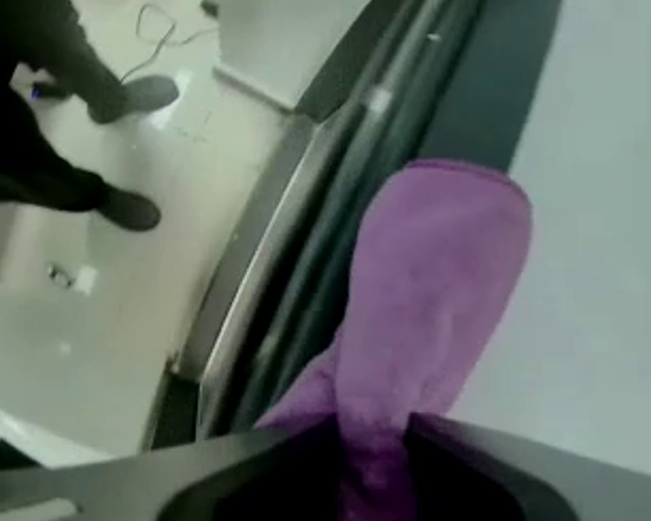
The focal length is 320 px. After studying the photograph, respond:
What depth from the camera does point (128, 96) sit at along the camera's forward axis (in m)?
0.865

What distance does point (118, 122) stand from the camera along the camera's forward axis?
86.6cm

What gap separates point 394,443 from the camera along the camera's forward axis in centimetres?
9.1

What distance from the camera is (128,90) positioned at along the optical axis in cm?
86.5

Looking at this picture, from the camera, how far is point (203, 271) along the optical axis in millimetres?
886

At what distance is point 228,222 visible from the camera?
89.8 centimetres
